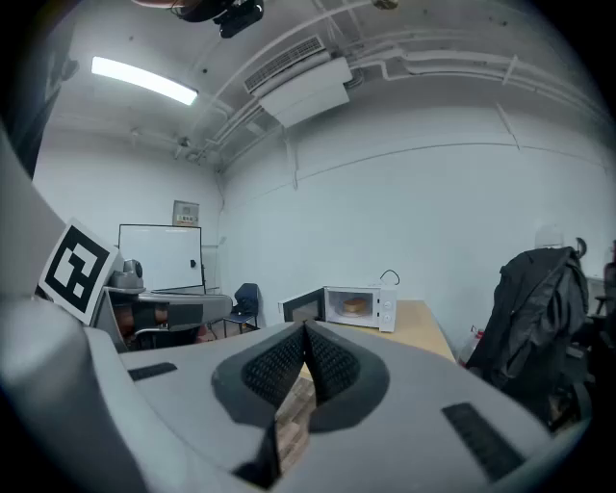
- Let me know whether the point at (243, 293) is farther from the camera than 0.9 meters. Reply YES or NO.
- YES.
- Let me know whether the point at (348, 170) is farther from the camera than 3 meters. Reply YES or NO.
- NO.
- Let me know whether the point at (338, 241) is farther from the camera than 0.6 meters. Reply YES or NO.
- YES.
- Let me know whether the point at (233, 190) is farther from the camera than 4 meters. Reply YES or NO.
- NO.
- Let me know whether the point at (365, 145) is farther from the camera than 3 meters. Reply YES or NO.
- NO.
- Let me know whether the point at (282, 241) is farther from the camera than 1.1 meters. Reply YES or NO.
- YES.
